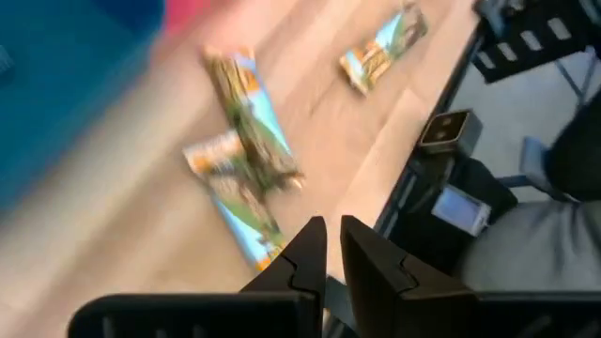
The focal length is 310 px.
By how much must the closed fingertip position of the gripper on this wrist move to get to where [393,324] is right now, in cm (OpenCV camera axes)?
(0.8, 1.1, -4.9)

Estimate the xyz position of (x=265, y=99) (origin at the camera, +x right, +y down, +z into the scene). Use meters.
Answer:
(-0.030, -0.057, 0.239)

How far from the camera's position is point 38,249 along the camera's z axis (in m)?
0.173

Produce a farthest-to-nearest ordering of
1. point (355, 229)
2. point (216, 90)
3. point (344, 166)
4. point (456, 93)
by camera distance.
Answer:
point (456, 93) → point (344, 166) → point (216, 90) → point (355, 229)

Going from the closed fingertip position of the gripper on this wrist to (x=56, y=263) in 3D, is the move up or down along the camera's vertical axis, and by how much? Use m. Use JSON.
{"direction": "down", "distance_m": 0.034}

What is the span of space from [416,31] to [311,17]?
12.5 cm

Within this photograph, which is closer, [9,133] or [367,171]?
[9,133]

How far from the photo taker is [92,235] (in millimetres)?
185

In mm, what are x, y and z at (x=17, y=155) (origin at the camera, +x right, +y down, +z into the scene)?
(-163, -10, 172)

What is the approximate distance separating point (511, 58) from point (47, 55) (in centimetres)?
72.4

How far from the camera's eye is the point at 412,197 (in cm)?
29.9

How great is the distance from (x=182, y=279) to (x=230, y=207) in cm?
5.8

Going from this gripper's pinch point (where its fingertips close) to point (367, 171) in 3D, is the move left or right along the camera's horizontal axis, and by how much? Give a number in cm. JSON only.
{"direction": "right", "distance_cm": 5.2}

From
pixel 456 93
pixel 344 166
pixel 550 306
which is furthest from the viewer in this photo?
pixel 456 93

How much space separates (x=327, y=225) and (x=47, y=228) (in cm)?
19.3

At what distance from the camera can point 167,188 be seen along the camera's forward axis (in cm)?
20.8

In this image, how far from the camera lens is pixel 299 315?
0.116 feet

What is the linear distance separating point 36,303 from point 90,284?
2.6 cm

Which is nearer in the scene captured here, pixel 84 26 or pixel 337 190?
pixel 84 26

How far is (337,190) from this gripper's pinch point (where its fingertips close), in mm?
166

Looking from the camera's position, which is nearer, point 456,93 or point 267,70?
point 267,70

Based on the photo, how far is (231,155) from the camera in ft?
0.738

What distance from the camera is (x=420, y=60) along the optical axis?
348 mm

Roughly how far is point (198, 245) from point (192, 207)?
0.088 ft

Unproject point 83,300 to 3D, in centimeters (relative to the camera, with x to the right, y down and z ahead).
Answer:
(-13.2, 7.7, 18.0)

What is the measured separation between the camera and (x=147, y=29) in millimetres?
184

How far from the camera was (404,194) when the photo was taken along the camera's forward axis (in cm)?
30.4
